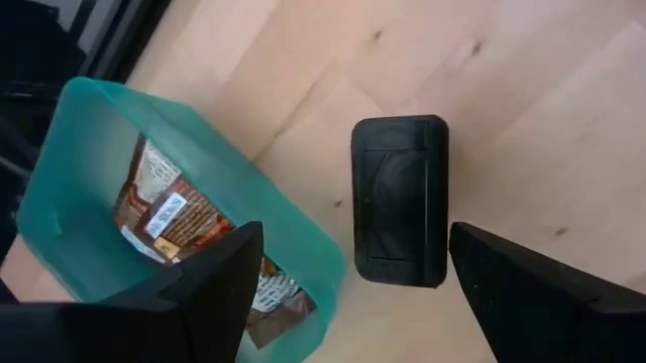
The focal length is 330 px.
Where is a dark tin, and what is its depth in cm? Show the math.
Position in the image: (398, 200)
Opposite edges: (399, 117), (399, 284)
Size in pixels = 284 − 117 = 167 px
Actual size ≈ 5.4 cm
Depth = focal length × actual size ÷ size in pixels = 330 × 5.4 ÷ 167 = 10.7 cm
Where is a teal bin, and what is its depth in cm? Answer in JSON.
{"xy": [91, 131], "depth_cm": 18.6}
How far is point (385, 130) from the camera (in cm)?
10.2
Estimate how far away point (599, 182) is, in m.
0.152
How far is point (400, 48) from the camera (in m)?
0.171
